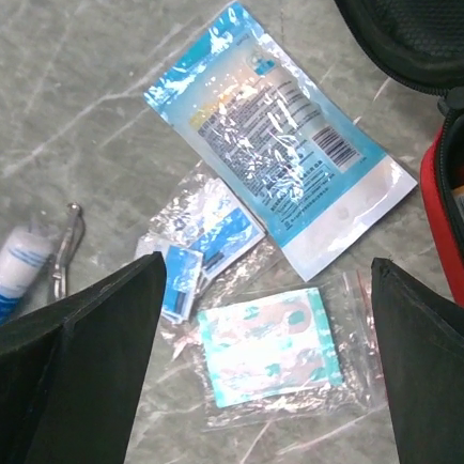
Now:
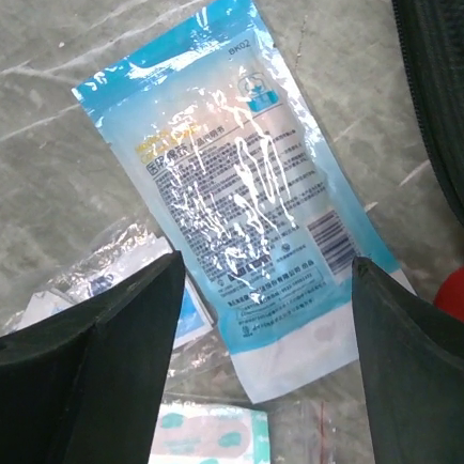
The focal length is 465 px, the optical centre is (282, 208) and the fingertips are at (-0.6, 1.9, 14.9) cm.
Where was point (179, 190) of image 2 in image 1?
[222, 140]
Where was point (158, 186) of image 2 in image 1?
[208, 142]
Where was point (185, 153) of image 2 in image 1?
[221, 114]
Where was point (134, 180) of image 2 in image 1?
[192, 144]
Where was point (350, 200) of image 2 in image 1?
[341, 119]
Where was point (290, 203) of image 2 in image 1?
[296, 126]
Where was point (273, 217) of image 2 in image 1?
[287, 139]
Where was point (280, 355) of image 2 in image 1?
[315, 236]
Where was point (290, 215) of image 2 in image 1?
[298, 133]
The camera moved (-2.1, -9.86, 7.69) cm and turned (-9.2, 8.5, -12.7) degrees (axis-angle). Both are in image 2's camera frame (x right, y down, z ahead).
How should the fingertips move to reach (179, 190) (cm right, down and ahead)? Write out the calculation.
Same point in image 1: (222, 140)
Lens distortion: small
With the camera's turn undone = (222, 140) rotated by (9.2, -8.5, 12.7) degrees = (173, 38)
Shift in y = 38 - 190 = -152 px
Pixels from centre = 38 - 208 = -170 px
Depth = (focal length * move down - pixels from centre * move ahead) / shift = (465 * (-9.86) - (-170) * 7.69) / (-152) = (-4584.9 - (-1307.3)) / (-152) = -3277.6 / (-152) = 21.6 cm
Right of the camera = (x - centre x) * depth / focal length = (179 - 282) * 21.6 / 465 = -4.8 cm
Down from the camera = (y - centre y) * depth / focal length = (190 - 208) * 21.6 / 465 = -0.8 cm
From the fingertips = (right, down, depth) - fingertips = (-4.8, -0.8, 21.6) - (-0.6, 1.9, 14.9) = (-4.2, -2.7, 6.7) cm
Between the fingers? no
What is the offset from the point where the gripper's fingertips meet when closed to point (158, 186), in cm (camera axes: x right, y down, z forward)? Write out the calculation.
Same point in image 1: (208, 142)
Lens distortion: small
With the camera's turn undone = (208, 142) rotated by (9.2, -8.5, 12.7) degrees = (157, 36)
Shift in y = 36 - 186 = -150 px
Pixels from centre = 36 - 208 = -172 px
Depth = (focal length * move down - pixels from centre * move ahead) / shift = (465 * (-9.86) - (-172) * 7.69) / (-150) = (-4584.9 - (-1322.68)) / (-150) = -3262.22 / (-150) = 21.7 cm
Right of the camera = (x - centre x) * depth / focal length = (158 - 282) * 21.7 / 465 = -5.8 cm
Down from the camera = (y - centre y) * depth / focal length = (186 - 208) * 21.7 / 465 = -1.0 cm
From the fingertips = (right, down, depth) - fingertips = (-5.8, -1.0, 21.7) - (-0.6, 1.9, 14.9) = (-5.2, -2.9, 6.8) cm
Between the fingers? no
